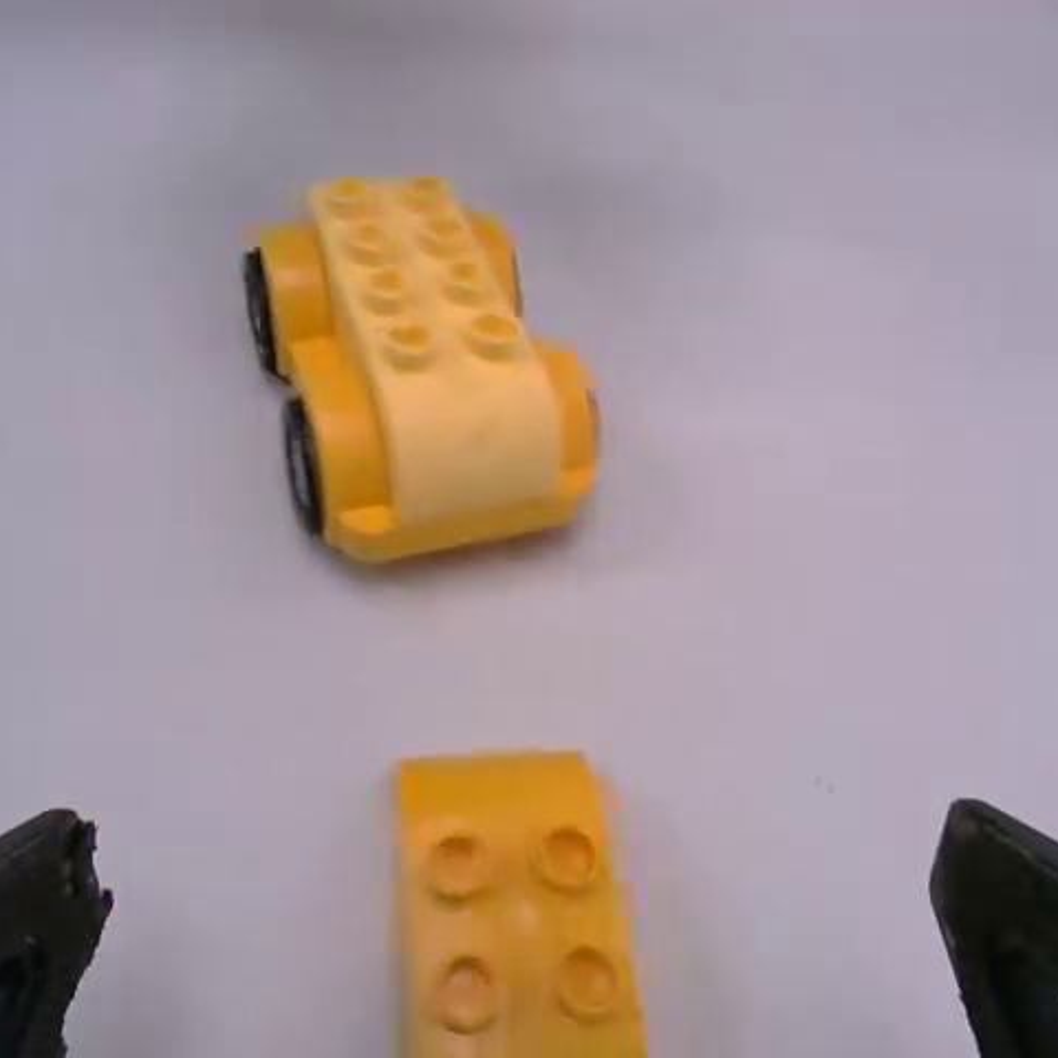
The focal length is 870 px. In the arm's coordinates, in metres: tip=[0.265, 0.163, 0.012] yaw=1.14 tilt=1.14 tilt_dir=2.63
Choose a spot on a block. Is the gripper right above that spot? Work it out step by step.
Block: at (519, 933)
Going straight down, the gripper lands at: (474, 936)
Gap right in the picture ≈ 0.006 m
Gap up in the picture ≈ 0.001 m
Picture right, in the arm's axes = (cos(yaw), sin(yaw)) = (cos(1.14), sin(1.14)) = (0.418, 0.909)
Picture up, in the arm's axes = (-sin(yaw), cos(yaw)) = (-0.909, 0.418)
Move = gap right × picture right + gap up × picture up = 0.006 × (0.418, 0.909) + 0.001 × (-0.909, 0.418) = (0.002, 0.006) m
New position = tip + move = (0.265, 0.163) + (0.002, 0.006) = (0.267, 0.169) m
Length of the move = √(0.002² + 0.006²) = 0.006 m
Lined up (within 0.02 m)? 0.006 < 0.02, so yes
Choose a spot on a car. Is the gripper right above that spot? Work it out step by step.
Car: at (448, 419)
Going straight down, the gripper lands at: (474, 936)
Gap right in the picture ≈ -0.010 m
Gap up in the picture ≈ 0.086 m
Picture right, in the arm's axes = (cos(yaw), sin(yaw)) = (cos(1.14), sin(1.14)) = (0.418, 0.909)
Picture up, in the arm's axes = (-sin(yaw), cos(yaw)) = (-0.909, 0.418)
Move = gap right × picture right + gap up × picture up = -0.010 × (0.418, 0.909) + 0.086 × (-0.909, 0.418) = (-0.082, 0.027) m
New position = tip + move = (0.265, 0.163) + (-0.082, 0.027) = (0.183, 0.190) m
Length of the move = √((-0.082)² + 0.027²) = 0.086 m
Lined up (within 0.02 m)? 0.086 ≥ 0.02, so no
